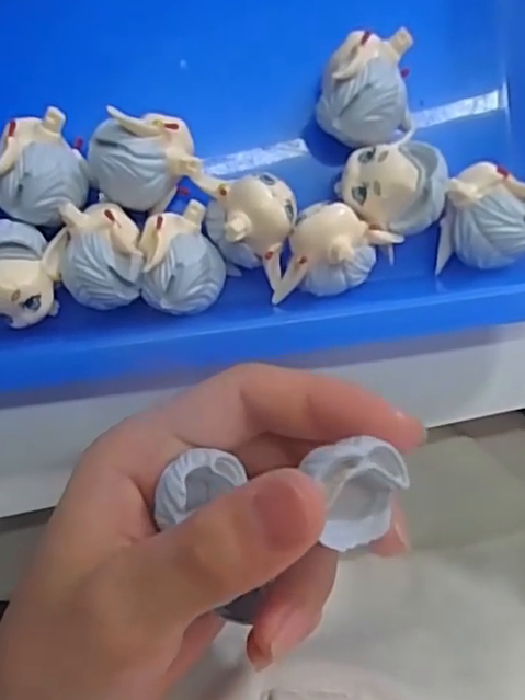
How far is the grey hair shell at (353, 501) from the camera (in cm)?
14.0
